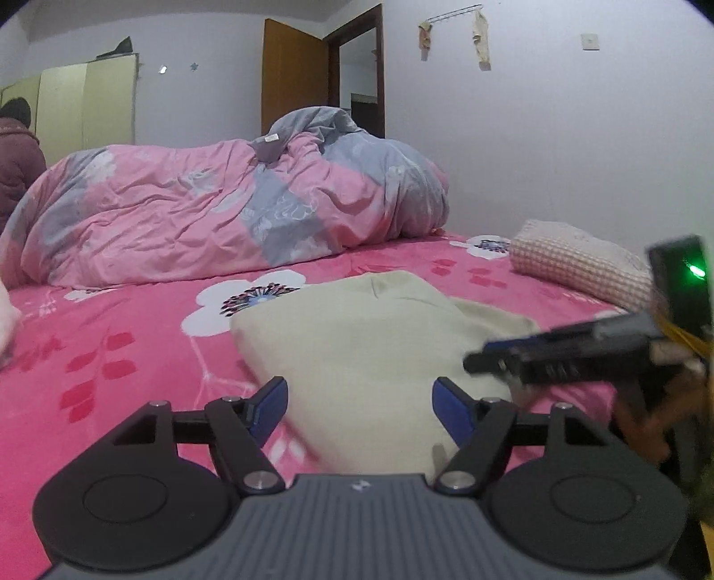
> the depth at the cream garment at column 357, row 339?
It's roughly 26.6 centimetres from the lens.
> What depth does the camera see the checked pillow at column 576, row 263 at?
I'd estimate 47.0 centimetres.
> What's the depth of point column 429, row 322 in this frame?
29.6 centimetres or so.
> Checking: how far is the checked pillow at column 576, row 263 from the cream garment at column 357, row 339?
~43.2 centimetres
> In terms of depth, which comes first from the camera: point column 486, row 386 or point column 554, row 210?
It's point column 486, row 386.
